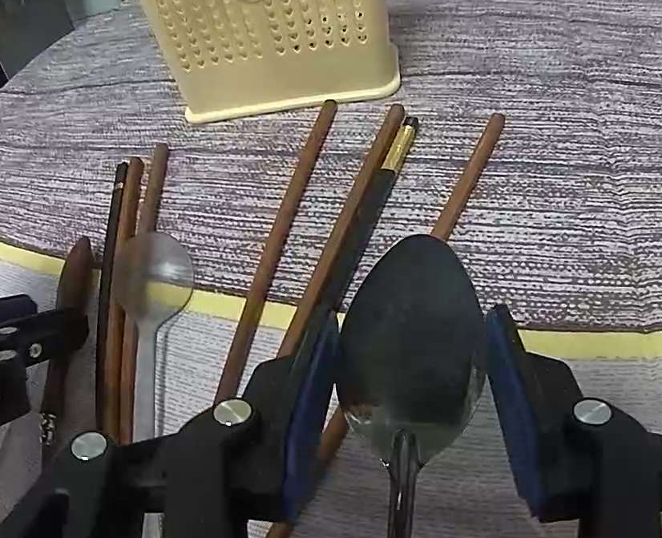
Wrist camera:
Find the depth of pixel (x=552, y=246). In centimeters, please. About 18.2 centimeters from the camera.
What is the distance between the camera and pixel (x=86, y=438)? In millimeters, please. The depth is 76 millimeters.
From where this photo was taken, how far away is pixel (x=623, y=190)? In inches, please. The depth is 7.4 inches.
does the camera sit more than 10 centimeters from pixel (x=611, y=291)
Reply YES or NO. YES.
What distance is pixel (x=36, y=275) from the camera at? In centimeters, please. Close to 23.6 centimeters.
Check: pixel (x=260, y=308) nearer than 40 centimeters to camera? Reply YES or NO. YES.
